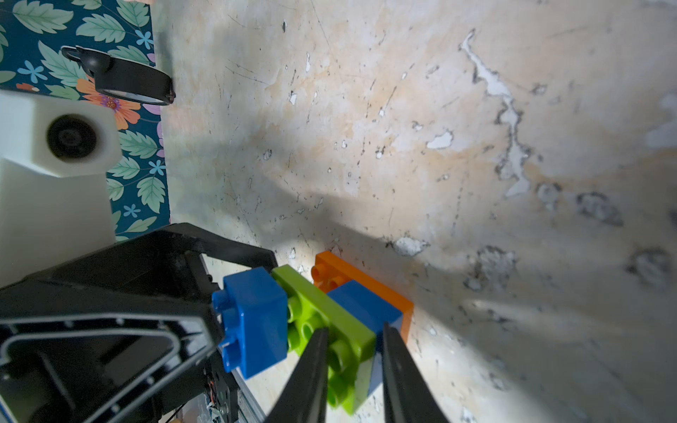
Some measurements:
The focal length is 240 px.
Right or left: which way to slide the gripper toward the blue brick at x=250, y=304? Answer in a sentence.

To center on the blue brick at x=250, y=304, the arm must translate left.

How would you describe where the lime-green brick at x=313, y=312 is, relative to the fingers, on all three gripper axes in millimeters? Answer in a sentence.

The fingertips will meet the lime-green brick at x=313, y=312 after a gripper-frame move of 14 mm to the left, 8 mm up and 6 mm forward.

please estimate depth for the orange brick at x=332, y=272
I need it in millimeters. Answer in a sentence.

The distance from the camera to the orange brick at x=332, y=272 is 129 mm.

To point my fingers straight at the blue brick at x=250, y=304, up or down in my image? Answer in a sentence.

In the wrist camera image, pointing straight at the blue brick at x=250, y=304 requires the gripper to move up.

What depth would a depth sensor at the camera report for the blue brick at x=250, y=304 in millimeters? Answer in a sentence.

Looking through the camera, the blue brick at x=250, y=304 is about 91 mm away.

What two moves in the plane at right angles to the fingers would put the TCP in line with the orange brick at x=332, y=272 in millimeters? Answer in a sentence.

Before approaching the orange brick at x=332, y=272, the arm must first move 9 mm to the left and 0 mm up.

